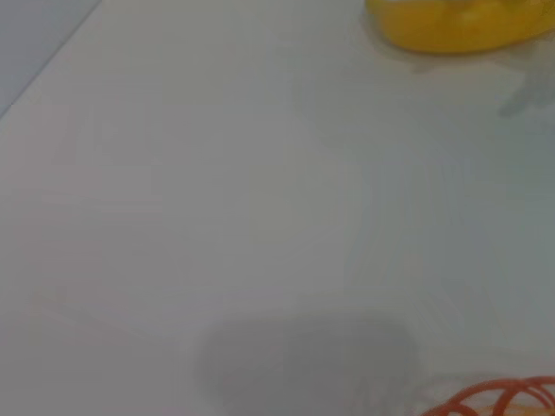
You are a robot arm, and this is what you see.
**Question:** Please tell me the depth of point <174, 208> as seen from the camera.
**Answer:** 36.7 centimeters from the camera.

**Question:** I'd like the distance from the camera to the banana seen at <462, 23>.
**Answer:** About 40.5 centimeters.

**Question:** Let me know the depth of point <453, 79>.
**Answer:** Maybe 40.4 centimeters.

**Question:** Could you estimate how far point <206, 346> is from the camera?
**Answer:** Estimated at 30.4 centimeters.

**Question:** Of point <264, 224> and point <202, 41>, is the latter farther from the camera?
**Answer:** Yes.

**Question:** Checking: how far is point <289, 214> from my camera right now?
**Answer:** I'd say 35.1 centimeters.

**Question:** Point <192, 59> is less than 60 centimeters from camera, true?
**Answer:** Yes.

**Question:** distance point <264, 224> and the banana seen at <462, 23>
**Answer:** ~20.3 centimeters

